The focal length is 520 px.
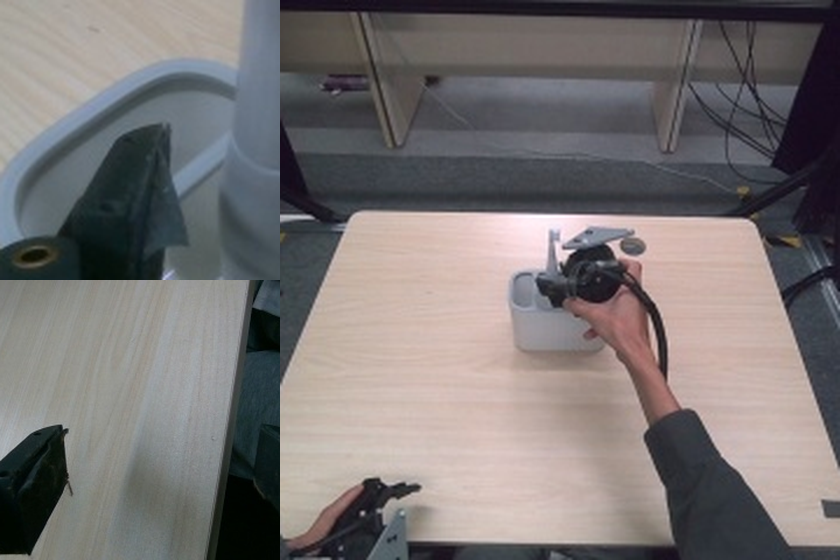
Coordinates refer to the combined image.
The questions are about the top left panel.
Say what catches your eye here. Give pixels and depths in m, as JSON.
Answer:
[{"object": "pale grey rectangular container", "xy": [85, 135], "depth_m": 0.145}]

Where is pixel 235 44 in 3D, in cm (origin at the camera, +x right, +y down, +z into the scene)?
(5.9, -5.9, 31.3)

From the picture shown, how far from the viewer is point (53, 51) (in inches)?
13.00

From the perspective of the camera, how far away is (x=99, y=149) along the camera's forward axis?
150mm

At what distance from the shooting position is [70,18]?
0.35m

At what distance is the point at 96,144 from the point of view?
0.487ft

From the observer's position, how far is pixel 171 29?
1.076ft

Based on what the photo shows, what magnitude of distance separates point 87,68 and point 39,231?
0.19 metres

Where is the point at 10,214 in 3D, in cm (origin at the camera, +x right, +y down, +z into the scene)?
(-2.9, 1.7, 12.7)

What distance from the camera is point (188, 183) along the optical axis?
12.3 centimetres

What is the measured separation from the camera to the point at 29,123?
297 mm

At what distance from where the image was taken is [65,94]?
1.003 ft
